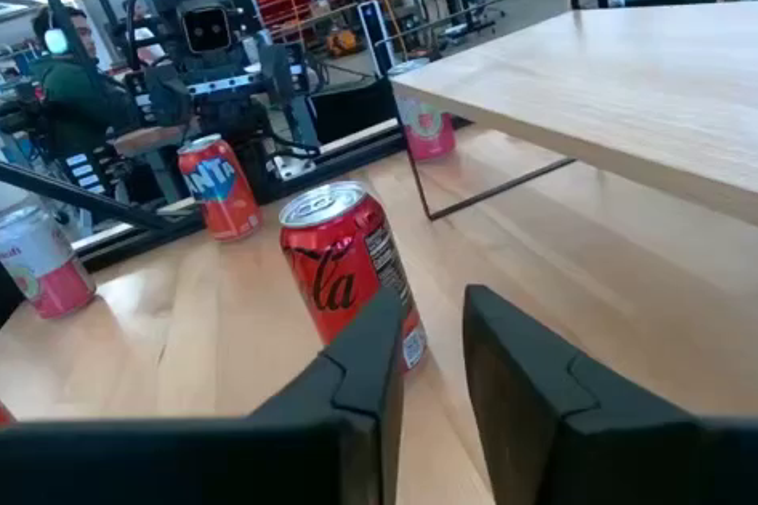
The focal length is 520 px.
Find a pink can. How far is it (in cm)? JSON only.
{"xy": [31, 246], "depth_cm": 55.4}
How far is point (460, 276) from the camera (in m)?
0.422
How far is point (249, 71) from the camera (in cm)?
55.2
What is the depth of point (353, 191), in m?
0.307
